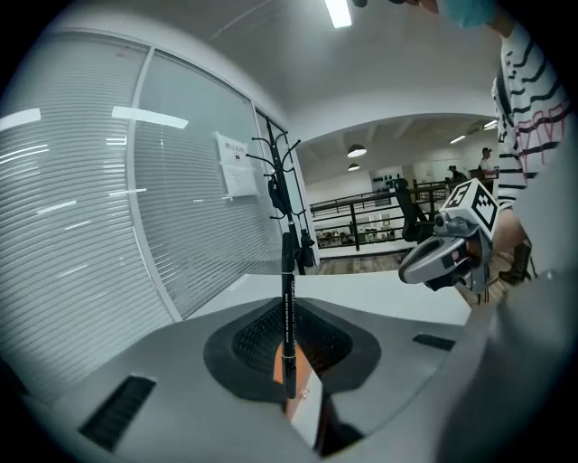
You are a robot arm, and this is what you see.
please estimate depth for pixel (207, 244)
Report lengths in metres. approx. 0.664 m
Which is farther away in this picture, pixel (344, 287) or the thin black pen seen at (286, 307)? pixel (344, 287)
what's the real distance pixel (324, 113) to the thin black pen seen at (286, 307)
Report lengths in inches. approx. 104.2 in
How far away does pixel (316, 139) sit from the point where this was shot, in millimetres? approx. 2020 mm
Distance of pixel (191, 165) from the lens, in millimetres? approx. 613 mm
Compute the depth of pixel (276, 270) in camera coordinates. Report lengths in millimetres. approx. 1189 mm
